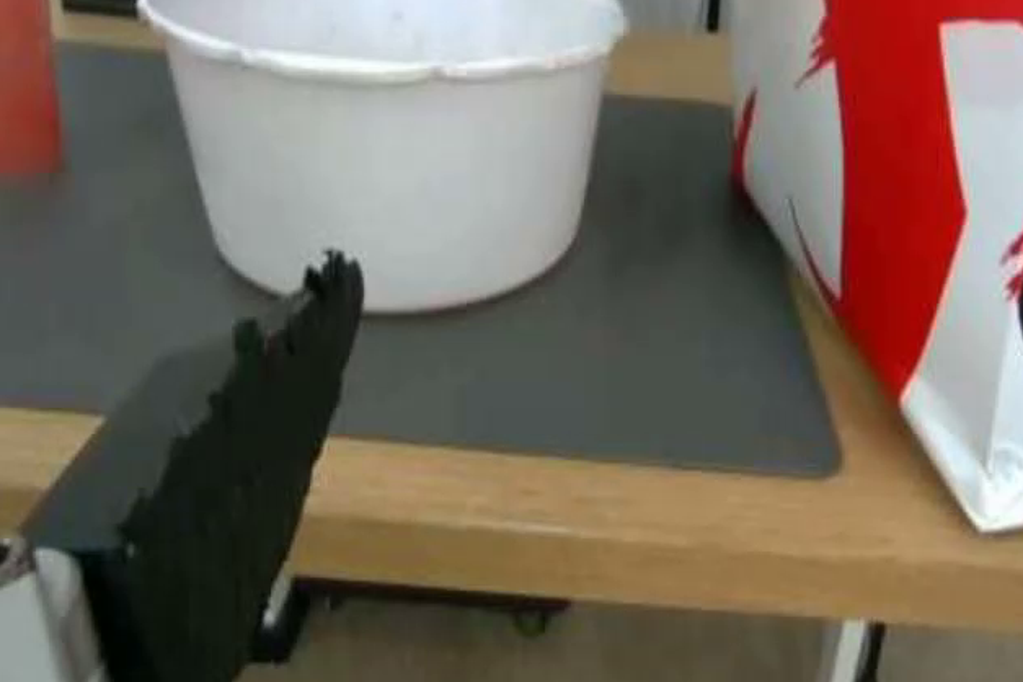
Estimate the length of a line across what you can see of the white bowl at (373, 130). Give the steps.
Actual span: about 17.9 cm
Edges: (186, 130), (594, 130)
Apparent span = 594 - 186 = 408 px
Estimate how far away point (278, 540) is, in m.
0.10
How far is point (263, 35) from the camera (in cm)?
44.9
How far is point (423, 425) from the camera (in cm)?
30.6
